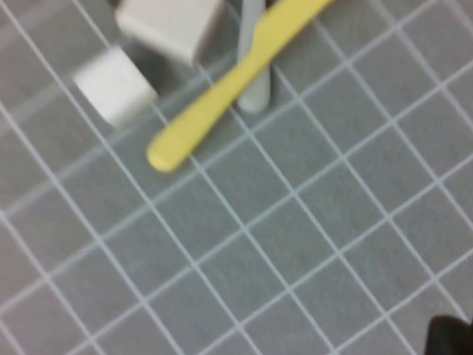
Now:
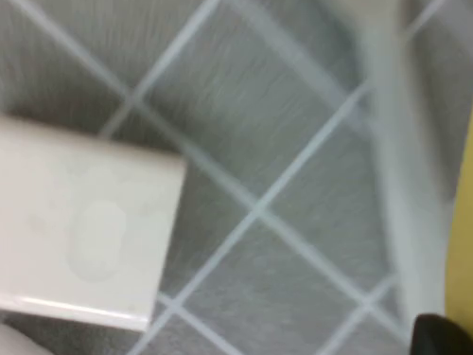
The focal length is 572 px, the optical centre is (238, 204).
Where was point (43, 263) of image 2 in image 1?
[150, 19]
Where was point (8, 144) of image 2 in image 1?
out of view
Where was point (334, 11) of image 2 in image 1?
out of view
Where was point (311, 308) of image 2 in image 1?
[272, 109]
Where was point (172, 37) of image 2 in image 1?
out of view
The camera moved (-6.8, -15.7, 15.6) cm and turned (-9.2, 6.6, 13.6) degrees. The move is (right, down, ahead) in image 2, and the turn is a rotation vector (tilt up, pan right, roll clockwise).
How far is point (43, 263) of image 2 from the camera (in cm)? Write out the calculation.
Same point in image 1: (150, 19)
Lens distortion: small
Corrected for the turn = (150, 19) rotated by (9.2, -6.6, -13.6) degrees = (16, -58)
Disparity in y = -58 − 263 = -321 px
Pixels from centre = -58 − 204 = -262 px
Depth = (focal length × move down − pixels from centre × move ahead) / disparity = (572 × (-15.7) − (-262) × 15.6) / (-321) = (-8980.4 − (-4087.2)) / (-321) = -4893.2 / (-321) = 15.2 cm
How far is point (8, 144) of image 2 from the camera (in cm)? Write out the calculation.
Same point in image 1: out of view, so can't triangulate
Depth ≈ 14.7 cm
